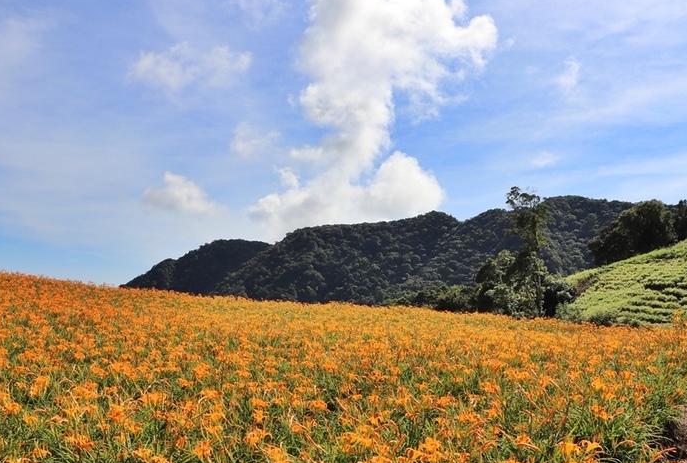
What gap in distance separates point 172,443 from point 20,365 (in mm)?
2754

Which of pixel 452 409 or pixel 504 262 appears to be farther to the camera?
pixel 504 262

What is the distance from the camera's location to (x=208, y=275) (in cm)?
2107

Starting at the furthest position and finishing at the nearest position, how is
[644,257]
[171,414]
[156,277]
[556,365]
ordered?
[644,257] > [156,277] > [556,365] > [171,414]

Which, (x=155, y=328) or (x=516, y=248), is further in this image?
(x=516, y=248)

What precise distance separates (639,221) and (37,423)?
4772cm

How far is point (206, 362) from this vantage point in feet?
19.7

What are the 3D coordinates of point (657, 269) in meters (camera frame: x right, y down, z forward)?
(14.70, 1.79, 25.67)

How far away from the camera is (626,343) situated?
742 cm

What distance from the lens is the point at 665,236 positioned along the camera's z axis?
144 ft

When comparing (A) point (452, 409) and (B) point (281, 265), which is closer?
(A) point (452, 409)

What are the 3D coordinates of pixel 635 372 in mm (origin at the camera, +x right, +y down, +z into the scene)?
(2859, 1384, 5373)

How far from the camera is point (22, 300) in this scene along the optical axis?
9654 mm

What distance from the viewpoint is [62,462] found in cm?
367

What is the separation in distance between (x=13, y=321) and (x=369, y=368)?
5.05 metres

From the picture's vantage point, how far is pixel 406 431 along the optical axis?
3.97 metres

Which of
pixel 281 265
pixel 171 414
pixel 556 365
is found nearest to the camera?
pixel 171 414

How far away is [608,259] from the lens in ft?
150

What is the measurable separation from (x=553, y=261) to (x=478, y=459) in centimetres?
3316

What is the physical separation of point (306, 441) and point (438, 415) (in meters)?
1.05

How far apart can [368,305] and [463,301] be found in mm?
11609

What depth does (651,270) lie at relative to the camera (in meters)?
25.8

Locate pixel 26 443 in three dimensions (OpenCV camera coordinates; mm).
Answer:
(-2028, 1374, 3960)
